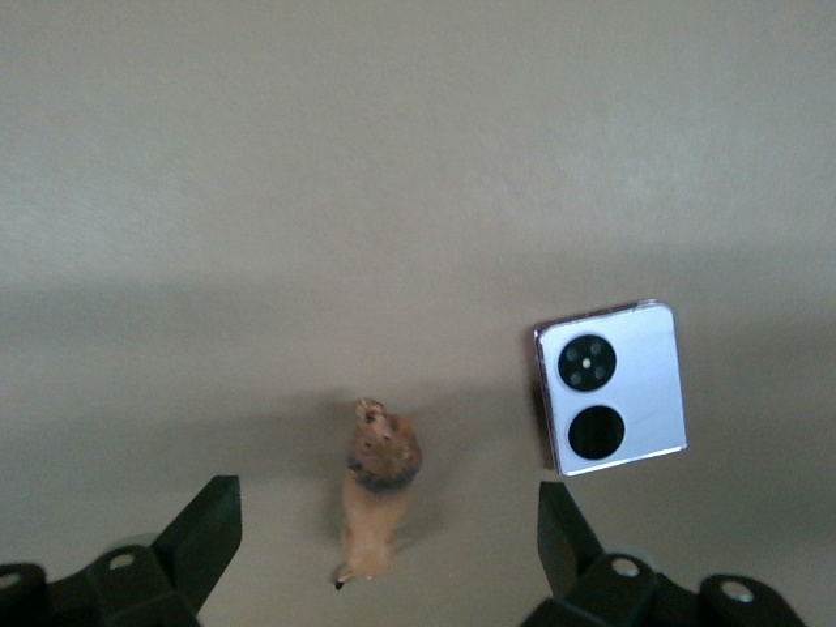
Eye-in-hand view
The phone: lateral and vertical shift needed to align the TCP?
right by 111 mm, up by 17 mm
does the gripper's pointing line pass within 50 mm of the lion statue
yes
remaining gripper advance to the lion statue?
about 58 mm
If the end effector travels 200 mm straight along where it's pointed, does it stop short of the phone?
no
